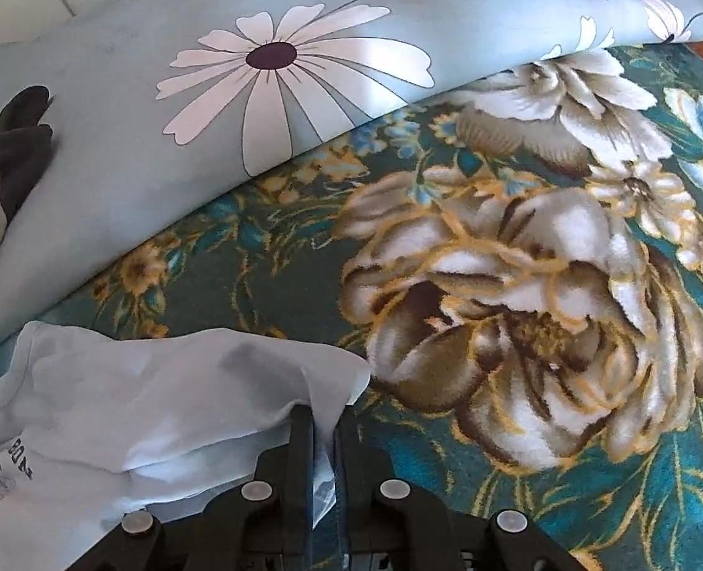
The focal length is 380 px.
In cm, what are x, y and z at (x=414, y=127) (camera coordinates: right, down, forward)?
(4.7, -11.3, 25.3)

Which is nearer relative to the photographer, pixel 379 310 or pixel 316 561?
pixel 316 561

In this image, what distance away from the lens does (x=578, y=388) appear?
0.528 feet

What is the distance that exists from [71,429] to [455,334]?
0.199 metres

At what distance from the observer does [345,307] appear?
7.94 inches

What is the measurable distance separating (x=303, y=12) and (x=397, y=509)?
353mm

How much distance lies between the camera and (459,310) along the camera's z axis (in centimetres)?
19.0

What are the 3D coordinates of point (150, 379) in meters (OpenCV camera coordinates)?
(-0.094, 0.043, 0.155)

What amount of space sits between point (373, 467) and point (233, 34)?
1.147ft

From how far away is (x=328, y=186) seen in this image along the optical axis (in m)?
0.241

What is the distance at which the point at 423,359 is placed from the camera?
18.2 centimetres

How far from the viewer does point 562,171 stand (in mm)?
221

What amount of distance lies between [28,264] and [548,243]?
38.1cm

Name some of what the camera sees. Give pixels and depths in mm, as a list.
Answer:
- blanket (536,296): 186 mm
- light blue daisy-print duvet (294,98): 228 mm

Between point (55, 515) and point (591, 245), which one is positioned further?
point (591, 245)

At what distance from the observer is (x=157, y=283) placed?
0.234 m

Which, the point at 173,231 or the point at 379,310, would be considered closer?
the point at 379,310

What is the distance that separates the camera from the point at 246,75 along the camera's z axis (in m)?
0.233
